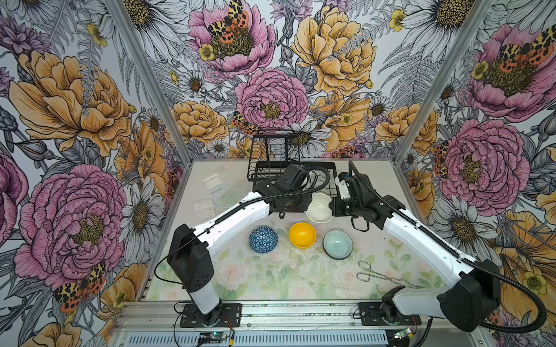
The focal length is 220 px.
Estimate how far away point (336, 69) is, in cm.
90.7
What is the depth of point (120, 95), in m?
0.76
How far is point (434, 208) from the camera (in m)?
0.99
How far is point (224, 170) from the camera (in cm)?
121.0
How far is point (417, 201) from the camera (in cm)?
111.7
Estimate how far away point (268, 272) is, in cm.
85.0
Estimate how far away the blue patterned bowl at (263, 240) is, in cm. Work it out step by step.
Endpoints: (257, 252), (269, 227)
Physical size ≈ 11.2 cm
Size in the image = √((269 - 257)² + (252 - 227)²) = 28 px
Distance = focal length × physical size / size in the image = 220 × 11.2 / 28 = 88.0 cm
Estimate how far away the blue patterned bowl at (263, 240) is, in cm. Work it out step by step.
Endpoints: (250, 233), (276, 246)
Physical size ≈ 11.8 cm
Size in the image = √((276 - 250)² + (246 - 233)²) = 29 px
Distance = focal length × physical size / size in the image = 220 × 11.8 / 29 = 89.5 cm
